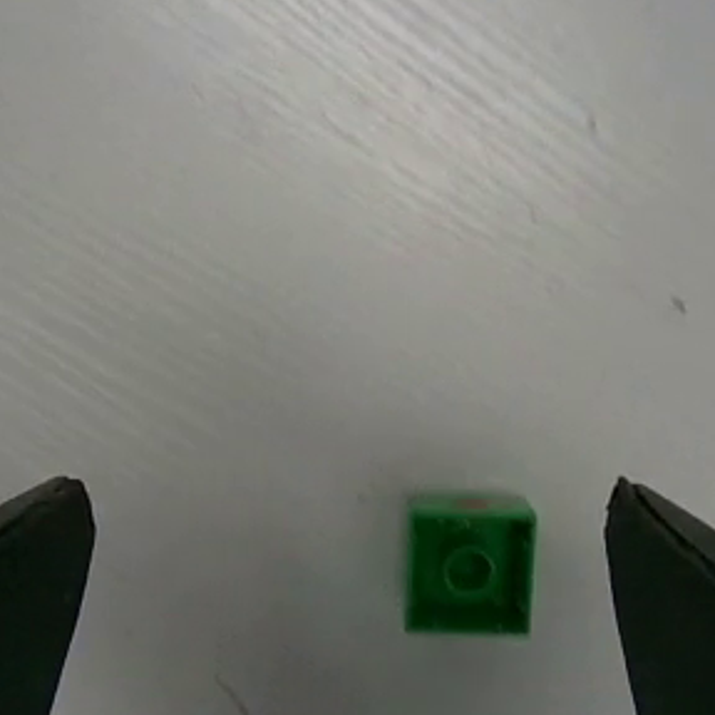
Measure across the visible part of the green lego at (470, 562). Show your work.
True size ≈ 3.1 cm
Edge pixels: (409, 561), (533, 564)
Size in pixels = √((533 − 409)² + (564 − 561)²) = 124 px
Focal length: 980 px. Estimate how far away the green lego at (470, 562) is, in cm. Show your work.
Distance = focal length × true size / size in pixels = 980 × 3.1 / 124 = 24.5 cm
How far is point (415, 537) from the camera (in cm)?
24.0
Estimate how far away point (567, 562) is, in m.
0.27
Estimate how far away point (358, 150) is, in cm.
24.8
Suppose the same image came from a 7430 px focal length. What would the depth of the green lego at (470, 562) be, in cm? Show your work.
Distance = focal length × true size / size in pixels = 7430 × 3.1 / 124 = 185.8 cm
